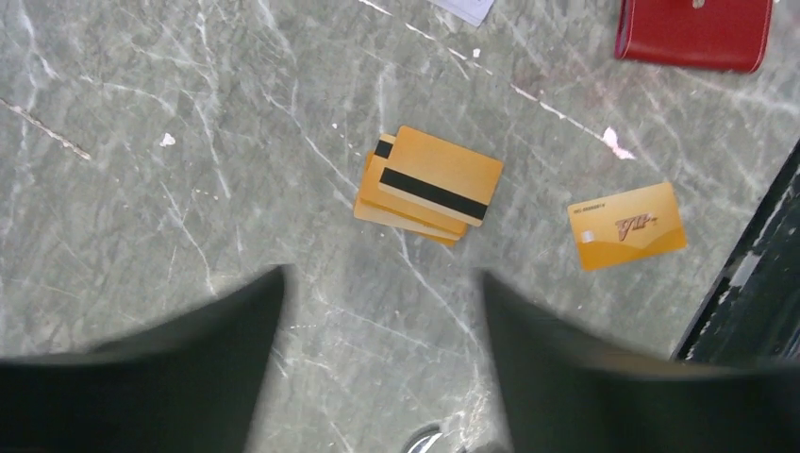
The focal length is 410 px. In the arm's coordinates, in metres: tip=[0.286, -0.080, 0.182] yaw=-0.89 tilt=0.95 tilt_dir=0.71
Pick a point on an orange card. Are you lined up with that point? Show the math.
Orange card: at (625, 224)
Where the gripper would land if lowered vertically: (401, 265)
Error right in the picture ≈ 0.177 m
Error up in the picture ≈ 0.034 m
Picture right, in the arm's axes = (cos(yaw), sin(yaw)) = (cos(-0.89), sin(-0.89)) = (0.629, -0.777)
Picture up, in the arm's axes = (-sin(yaw), cos(yaw)) = (0.777, 0.629)
Move = error right · picture right + error up · picture up = 0.177 · (0.629, -0.777) + 0.034 · (0.777, 0.629) = (0.138, -0.116) m
Goal = tip + move = (0.286, -0.080) + (0.138, -0.116) = (0.424, -0.196) m
Length of the move = √(0.138² + (-0.116)²) = 0.180 m
Lined up (within 0.02 m)? 0.180 ≥ 0.02, so no
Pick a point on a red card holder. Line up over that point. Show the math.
Red card holder: at (709, 37)
Where the gripper would land if lowered vertically: (401, 265)
Error right in the picture ≈ 0.235 m
Error up in the picture ≈ 0.177 m
Picture right, in the arm's axes = (cos(yaw), sin(yaw)) = (cos(-0.89), sin(-0.89)) = (0.629, -0.777)
Picture up, in the arm's axes = (-sin(yaw), cos(yaw)) = (0.777, 0.629)
Move = error right · picture right + error up · picture up = 0.235 · (0.629, -0.777) + 0.177 · (0.777, 0.629) = (0.285, -0.071) m
Goal = tip + move = (0.286, -0.080) + (0.285, -0.071) = (0.571, -0.151) m
Length of the move = √(0.285² + (-0.071)²) = 0.294 m
Lined up before moving (within 0.02 m)? 0.294 ≥ 0.02, so no
